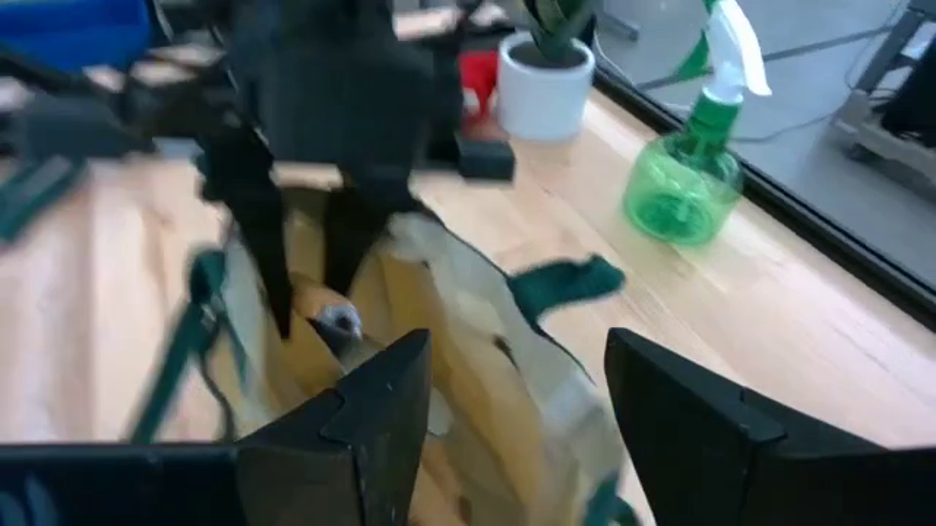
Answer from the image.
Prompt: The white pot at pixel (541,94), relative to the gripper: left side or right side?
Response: For the white pot at pixel (541,94), it's right.

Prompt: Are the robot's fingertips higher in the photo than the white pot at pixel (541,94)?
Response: No.

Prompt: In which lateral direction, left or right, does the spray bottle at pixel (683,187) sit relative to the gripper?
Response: Right, as far as I can tell.

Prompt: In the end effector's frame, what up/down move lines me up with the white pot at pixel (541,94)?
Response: Move the gripper 5.1 cm up.

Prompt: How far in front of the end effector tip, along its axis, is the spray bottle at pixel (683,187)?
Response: Still 27.6 cm.

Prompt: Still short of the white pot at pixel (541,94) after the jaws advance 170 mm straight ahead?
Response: Yes

